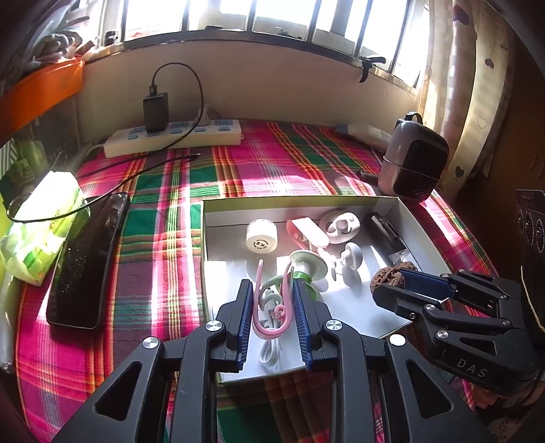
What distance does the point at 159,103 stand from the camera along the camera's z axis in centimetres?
26.2

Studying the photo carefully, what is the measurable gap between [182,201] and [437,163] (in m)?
0.376

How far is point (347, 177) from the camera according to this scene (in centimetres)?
31.6

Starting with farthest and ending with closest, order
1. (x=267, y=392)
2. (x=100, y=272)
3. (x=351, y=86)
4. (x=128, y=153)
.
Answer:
(x=351, y=86) → (x=128, y=153) → (x=100, y=272) → (x=267, y=392)

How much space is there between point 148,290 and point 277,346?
4.44 inches

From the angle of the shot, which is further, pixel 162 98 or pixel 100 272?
pixel 162 98

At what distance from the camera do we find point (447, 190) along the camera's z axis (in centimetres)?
70.5

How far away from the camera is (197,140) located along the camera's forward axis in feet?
1.023

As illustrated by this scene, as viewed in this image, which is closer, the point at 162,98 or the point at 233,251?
the point at 233,251

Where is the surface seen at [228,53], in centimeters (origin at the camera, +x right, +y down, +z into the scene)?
(-9.2, -37.3, 31.4)

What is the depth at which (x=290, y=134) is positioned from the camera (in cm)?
41.8

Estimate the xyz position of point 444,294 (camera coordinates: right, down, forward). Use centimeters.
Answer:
(14.1, 5.2, 12.3)

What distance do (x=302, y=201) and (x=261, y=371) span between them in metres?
0.157

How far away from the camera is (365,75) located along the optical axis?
39.7cm

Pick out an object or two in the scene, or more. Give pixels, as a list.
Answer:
- pink clip (271, 307)

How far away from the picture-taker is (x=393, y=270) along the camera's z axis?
149 millimetres

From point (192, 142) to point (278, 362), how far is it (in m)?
0.334

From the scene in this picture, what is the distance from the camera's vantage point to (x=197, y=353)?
62mm
